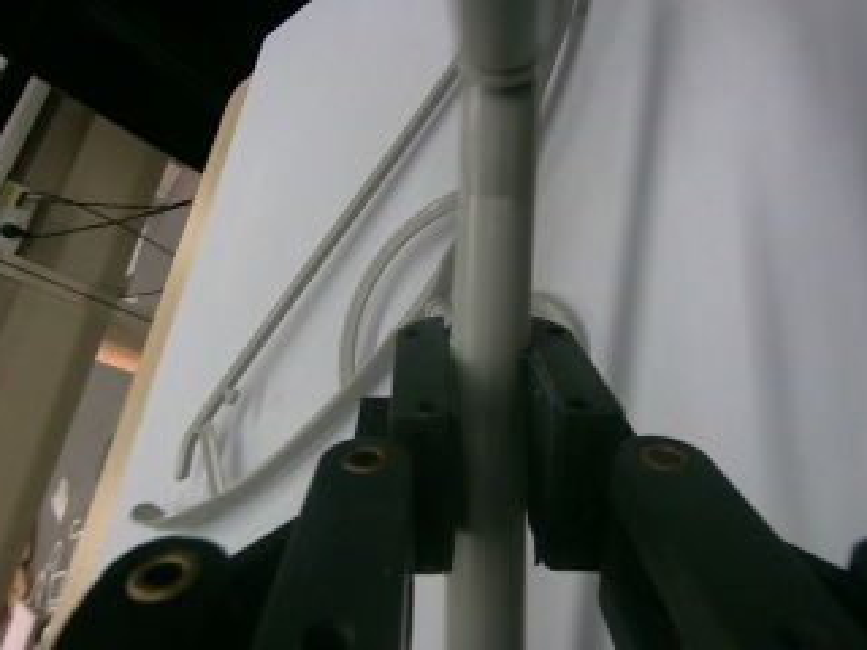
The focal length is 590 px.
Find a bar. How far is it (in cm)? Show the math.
Pixel: (489, 272)
Edges: (454, 324), (527, 325)
Size in pixels = √((527 − 454)² + (325 − 324)²) = 73 px
True size ≈ 1.2 cm
Distance = focal length × true size / size in pixels = 590 × 1.2 / 73 = 9.7 cm
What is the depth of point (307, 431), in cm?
29.8
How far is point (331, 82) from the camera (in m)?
0.44
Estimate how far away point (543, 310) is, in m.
0.23
